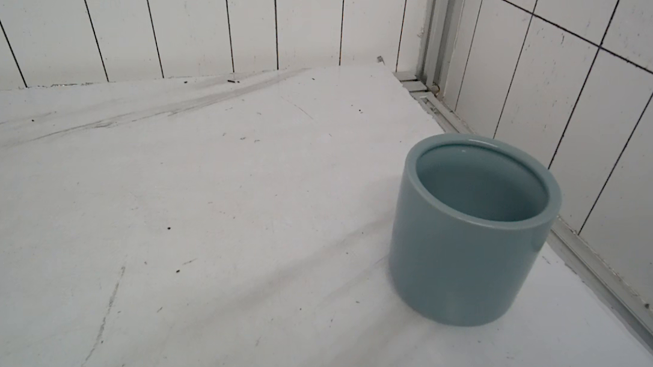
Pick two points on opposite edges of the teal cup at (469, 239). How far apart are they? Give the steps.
True size ~ 10.0 cm
Edge pixels: (449, 325), (493, 140)
Apparent size = sqrt((493 - 449)**2 + (325 - 140)**2) = 190 px
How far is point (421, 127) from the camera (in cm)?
40.2
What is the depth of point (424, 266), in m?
0.211
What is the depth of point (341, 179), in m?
0.328
